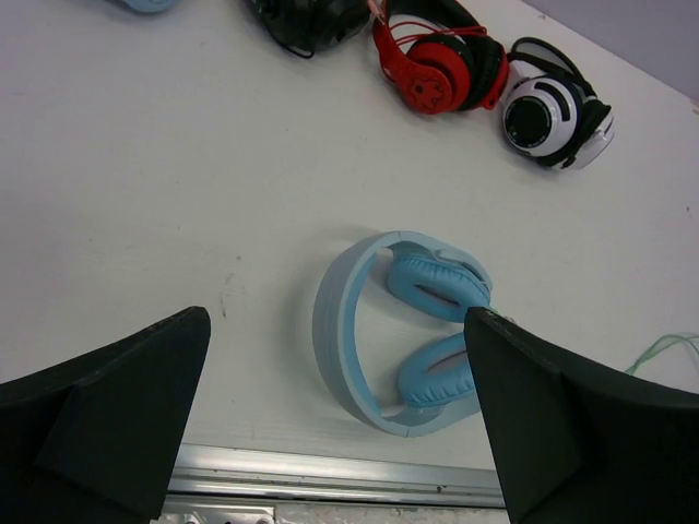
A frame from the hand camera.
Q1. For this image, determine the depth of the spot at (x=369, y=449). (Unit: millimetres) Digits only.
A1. 426

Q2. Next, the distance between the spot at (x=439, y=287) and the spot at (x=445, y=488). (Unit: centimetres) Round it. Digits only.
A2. 22

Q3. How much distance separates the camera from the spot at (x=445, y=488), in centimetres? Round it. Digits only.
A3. 45

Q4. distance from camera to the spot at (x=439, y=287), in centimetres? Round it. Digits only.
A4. 40

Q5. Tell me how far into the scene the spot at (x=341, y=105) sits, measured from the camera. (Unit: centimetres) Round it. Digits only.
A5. 50

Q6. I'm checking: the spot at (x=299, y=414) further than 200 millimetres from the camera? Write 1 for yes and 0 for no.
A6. 1

